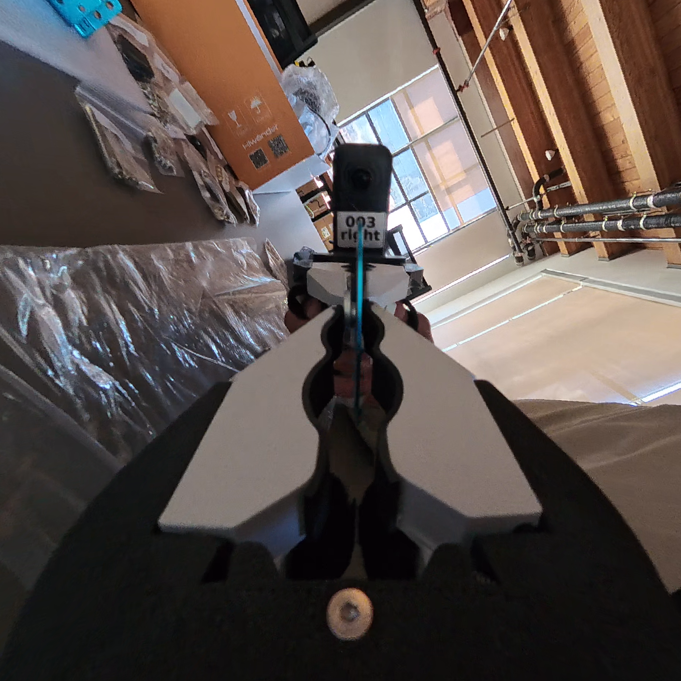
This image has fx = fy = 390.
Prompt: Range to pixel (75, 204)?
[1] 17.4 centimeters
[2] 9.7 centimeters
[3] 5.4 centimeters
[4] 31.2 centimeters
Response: [1]

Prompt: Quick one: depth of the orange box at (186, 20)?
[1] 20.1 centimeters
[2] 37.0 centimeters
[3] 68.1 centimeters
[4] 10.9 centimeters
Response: [2]

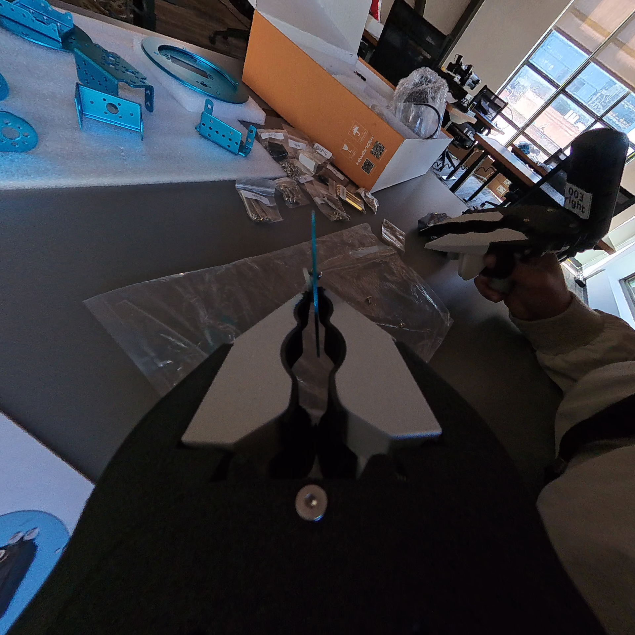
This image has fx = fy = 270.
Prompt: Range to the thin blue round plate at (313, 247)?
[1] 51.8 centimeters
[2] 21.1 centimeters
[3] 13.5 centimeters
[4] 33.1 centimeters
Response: [3]

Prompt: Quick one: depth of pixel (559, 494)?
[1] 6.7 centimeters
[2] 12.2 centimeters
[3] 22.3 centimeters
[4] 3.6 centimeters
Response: [3]

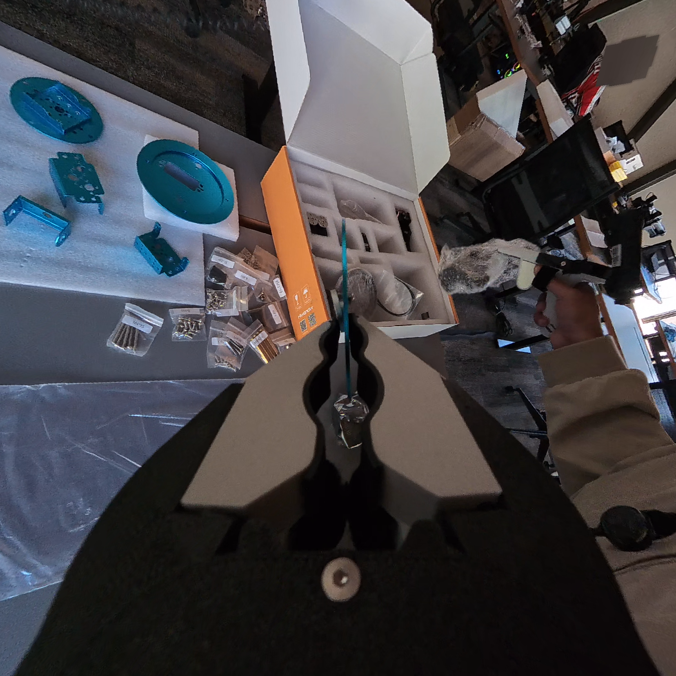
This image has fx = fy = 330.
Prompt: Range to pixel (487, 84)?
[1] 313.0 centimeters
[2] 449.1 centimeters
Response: [2]

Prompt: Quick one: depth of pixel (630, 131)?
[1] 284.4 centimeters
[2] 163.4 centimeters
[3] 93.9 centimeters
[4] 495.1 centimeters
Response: [4]

